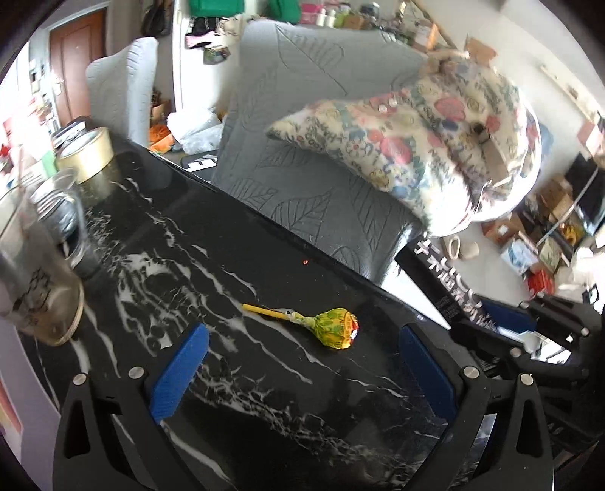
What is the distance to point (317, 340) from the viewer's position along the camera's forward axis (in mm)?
154

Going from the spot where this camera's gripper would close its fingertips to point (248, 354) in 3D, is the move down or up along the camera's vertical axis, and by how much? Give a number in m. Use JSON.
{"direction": "down", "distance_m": 0.030}

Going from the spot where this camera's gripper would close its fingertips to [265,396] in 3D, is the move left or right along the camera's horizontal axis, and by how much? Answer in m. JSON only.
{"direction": "left", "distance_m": 0.022}

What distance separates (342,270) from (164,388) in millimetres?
158

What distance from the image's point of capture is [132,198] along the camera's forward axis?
0.684ft

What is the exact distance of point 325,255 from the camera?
20.2 cm

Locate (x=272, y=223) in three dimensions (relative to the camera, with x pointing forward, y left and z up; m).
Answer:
(0.215, 0.027, 0.031)

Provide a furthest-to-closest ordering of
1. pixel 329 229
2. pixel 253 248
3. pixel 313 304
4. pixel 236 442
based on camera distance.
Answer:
pixel 329 229
pixel 253 248
pixel 313 304
pixel 236 442

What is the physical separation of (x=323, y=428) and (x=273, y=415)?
33 millimetres

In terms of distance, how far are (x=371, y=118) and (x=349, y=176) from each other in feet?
0.344

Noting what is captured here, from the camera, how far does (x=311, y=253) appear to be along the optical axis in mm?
199

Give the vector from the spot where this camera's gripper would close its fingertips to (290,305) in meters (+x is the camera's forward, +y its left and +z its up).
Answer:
(0.037, 0.008, -0.002)

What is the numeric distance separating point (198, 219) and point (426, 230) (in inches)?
11.19

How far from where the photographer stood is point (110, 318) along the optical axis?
0.132 meters

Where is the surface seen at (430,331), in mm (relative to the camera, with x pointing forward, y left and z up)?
(168, -110, -64)

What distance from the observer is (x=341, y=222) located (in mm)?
339

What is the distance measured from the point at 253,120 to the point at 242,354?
363mm

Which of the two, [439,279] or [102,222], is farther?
[102,222]

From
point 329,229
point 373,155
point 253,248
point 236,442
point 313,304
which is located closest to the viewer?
point 236,442

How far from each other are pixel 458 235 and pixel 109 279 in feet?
5.715

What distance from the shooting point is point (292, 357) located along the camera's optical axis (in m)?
0.144

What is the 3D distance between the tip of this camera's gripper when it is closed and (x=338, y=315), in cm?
2.6

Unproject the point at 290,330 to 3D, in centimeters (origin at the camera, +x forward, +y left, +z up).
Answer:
(15.6, 0.8, -5.2)

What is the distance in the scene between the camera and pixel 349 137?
217 mm

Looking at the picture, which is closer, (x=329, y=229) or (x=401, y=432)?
(x=401, y=432)

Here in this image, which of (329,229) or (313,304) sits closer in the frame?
(313,304)

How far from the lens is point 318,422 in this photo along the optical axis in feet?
0.392
